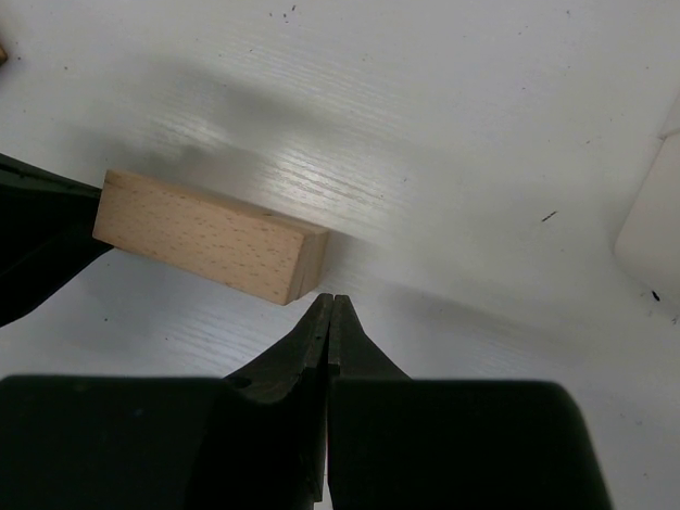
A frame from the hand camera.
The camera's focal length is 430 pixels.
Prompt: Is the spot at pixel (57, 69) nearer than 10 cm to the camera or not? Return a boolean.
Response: False

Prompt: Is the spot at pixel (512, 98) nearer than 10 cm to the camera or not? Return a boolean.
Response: False

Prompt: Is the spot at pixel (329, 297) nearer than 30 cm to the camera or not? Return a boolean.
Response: True

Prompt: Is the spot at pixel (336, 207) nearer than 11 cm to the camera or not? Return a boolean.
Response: False

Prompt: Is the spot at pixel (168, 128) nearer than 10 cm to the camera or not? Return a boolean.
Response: False

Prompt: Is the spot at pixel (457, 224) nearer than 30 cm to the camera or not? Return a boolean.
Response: True

